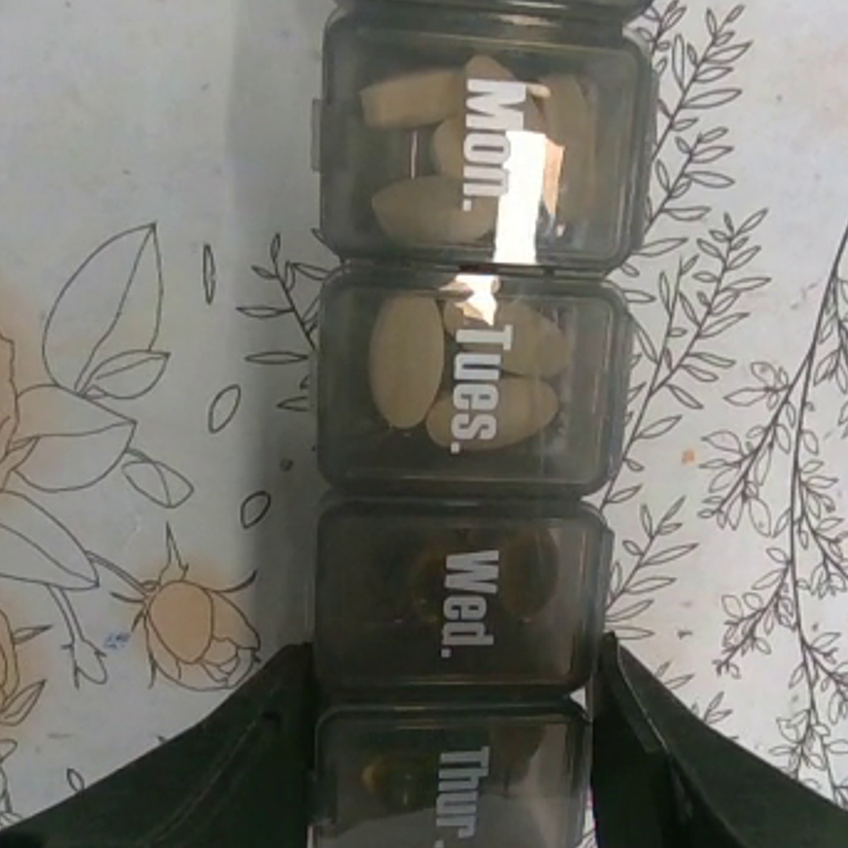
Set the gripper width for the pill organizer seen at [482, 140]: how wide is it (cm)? 2.7 cm.
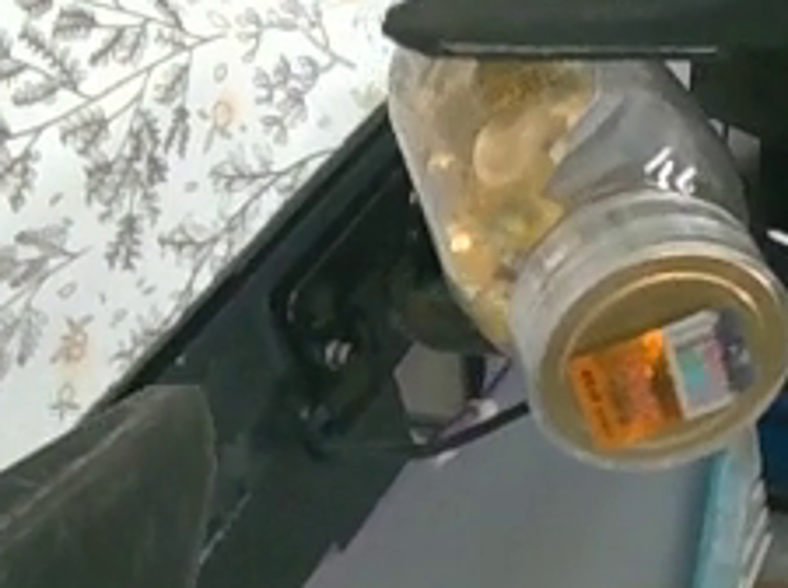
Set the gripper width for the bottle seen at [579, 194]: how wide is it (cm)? 4.8 cm.
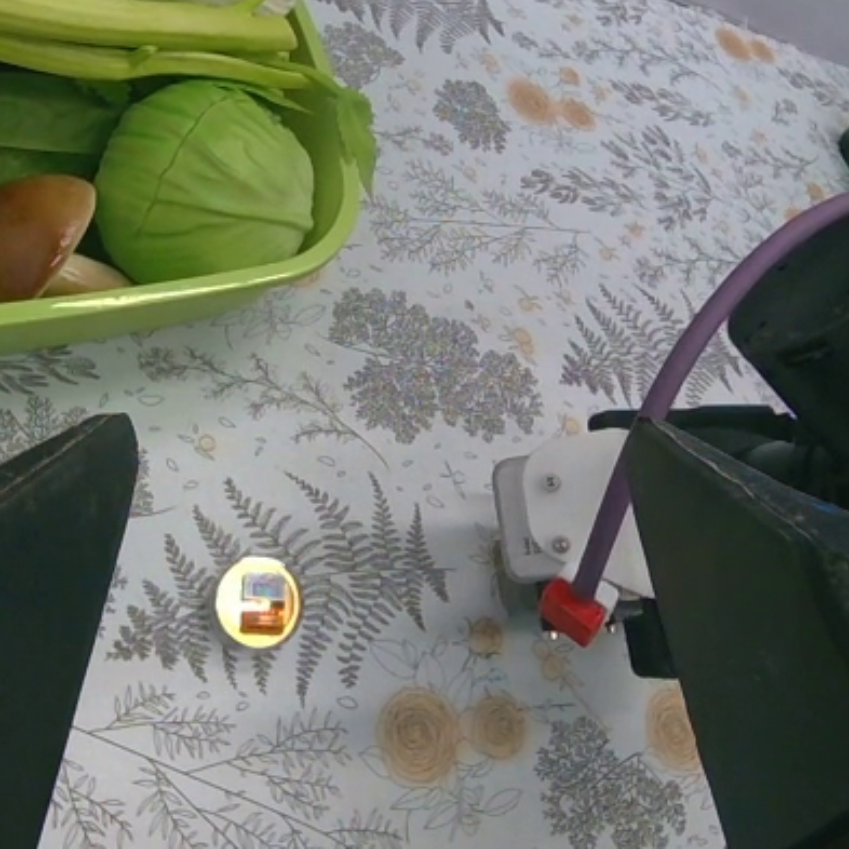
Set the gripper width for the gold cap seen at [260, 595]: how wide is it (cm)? 3.7 cm.
